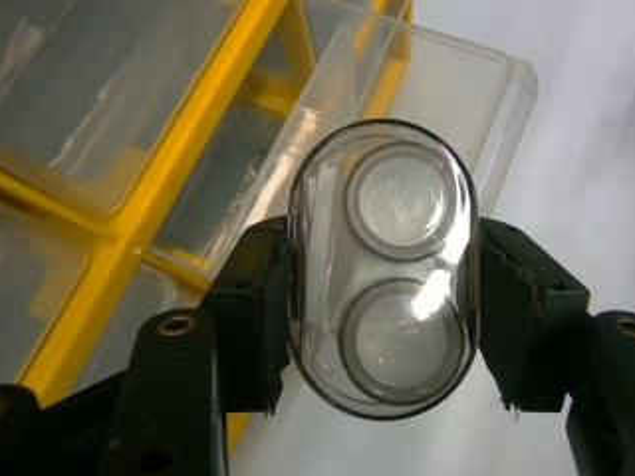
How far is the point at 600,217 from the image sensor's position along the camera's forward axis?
327mm

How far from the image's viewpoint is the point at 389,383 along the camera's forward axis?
0.249 feet

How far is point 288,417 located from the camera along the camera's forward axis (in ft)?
1.024

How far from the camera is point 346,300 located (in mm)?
78

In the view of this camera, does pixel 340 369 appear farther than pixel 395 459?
No

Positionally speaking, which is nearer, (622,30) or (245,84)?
(245,84)

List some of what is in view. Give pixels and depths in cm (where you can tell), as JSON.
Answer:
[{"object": "case", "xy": [381, 199], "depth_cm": 8.1}, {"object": "pulled-out clear drawer", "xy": [473, 90]}]

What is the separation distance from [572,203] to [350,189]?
12.61 inches

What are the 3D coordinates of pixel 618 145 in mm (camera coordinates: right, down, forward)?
(250, -77, 343)

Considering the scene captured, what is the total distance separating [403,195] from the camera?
0.081 metres

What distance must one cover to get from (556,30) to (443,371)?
0.425m

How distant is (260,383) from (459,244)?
45 mm

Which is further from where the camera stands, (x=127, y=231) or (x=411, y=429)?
(x=411, y=429)

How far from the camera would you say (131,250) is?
0.449ft

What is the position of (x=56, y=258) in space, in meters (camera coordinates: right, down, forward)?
(-0.076, 0.006, 0.130)

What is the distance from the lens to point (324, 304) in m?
0.079

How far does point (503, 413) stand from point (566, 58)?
31.1 centimetres

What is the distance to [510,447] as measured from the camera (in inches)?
11.28
